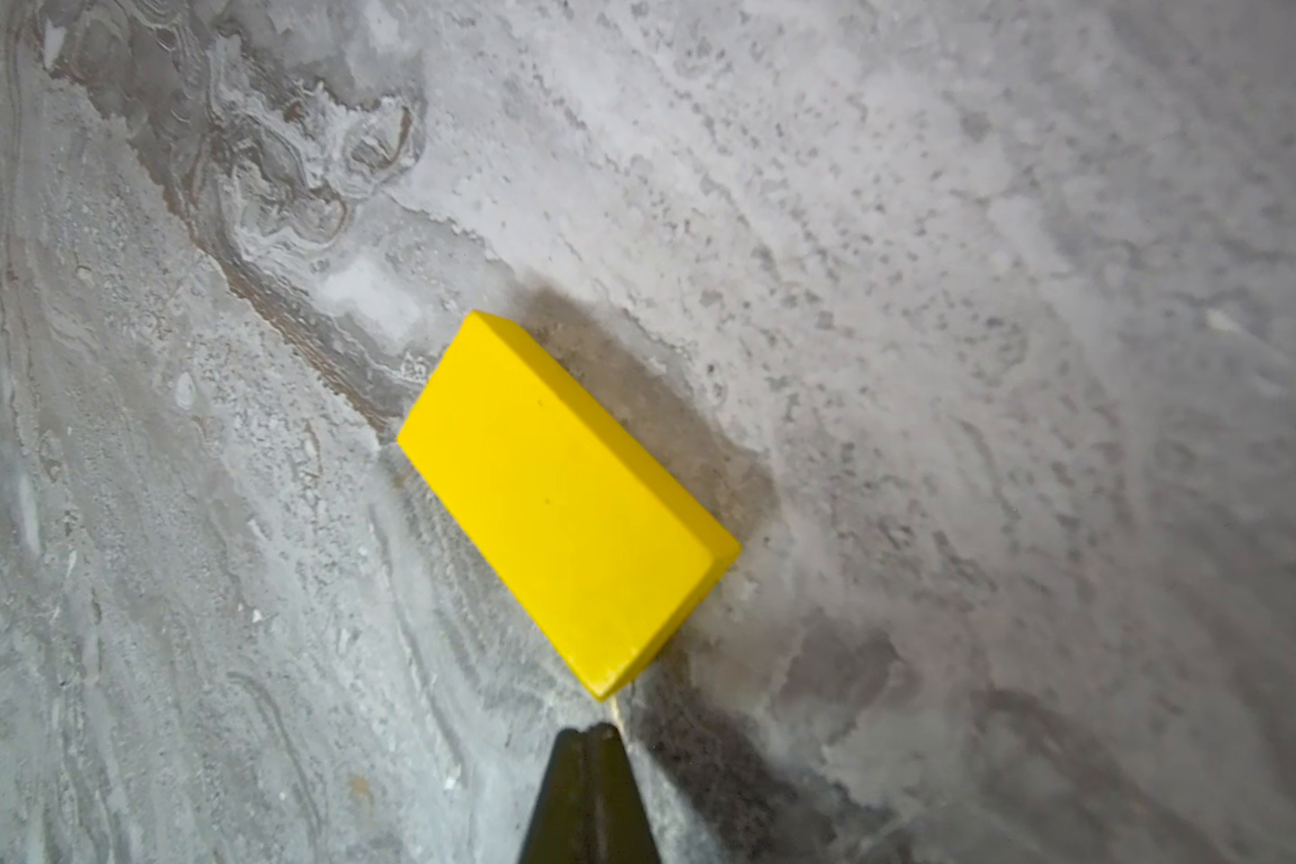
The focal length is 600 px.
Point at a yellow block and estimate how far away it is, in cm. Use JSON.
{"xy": [599, 540], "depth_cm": 9.3}
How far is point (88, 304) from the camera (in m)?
0.216
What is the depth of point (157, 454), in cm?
18.7
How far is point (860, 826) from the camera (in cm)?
8.7
